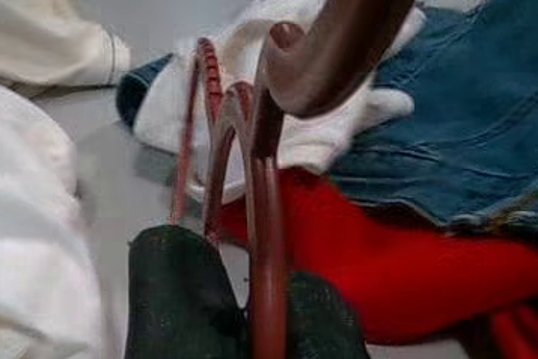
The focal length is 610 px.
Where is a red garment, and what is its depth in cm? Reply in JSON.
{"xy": [413, 279], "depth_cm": 20.5}
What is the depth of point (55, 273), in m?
0.211
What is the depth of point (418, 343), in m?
0.223
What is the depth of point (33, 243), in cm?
22.1
